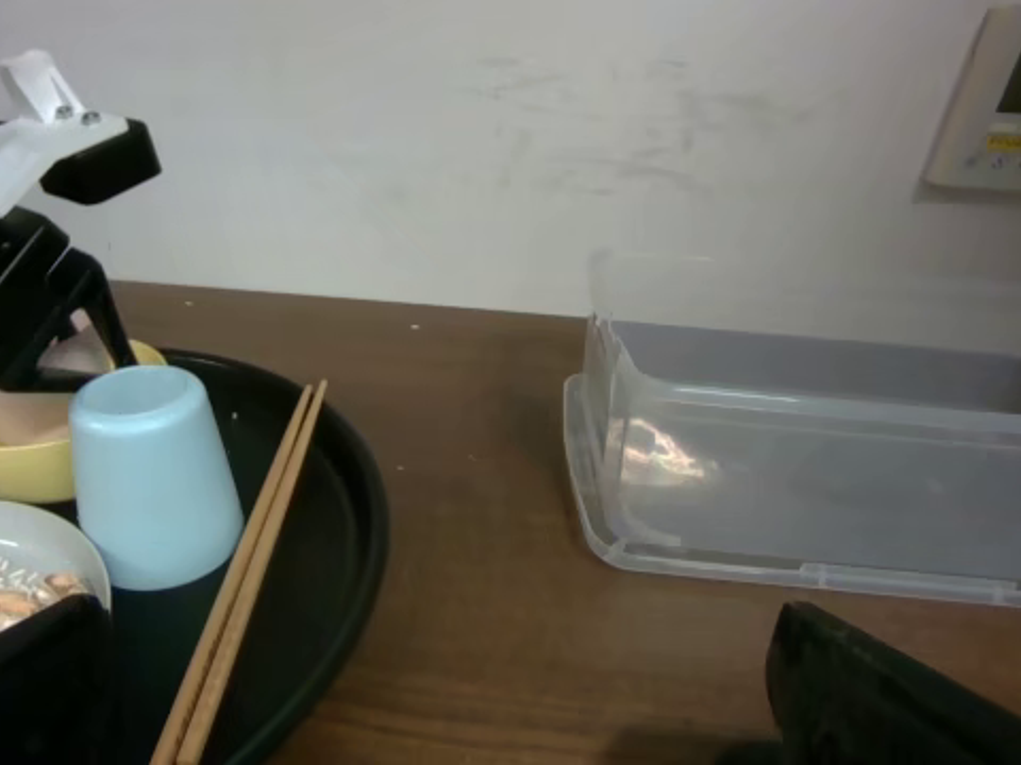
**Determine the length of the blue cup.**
101 millimetres

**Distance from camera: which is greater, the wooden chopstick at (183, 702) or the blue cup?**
the blue cup

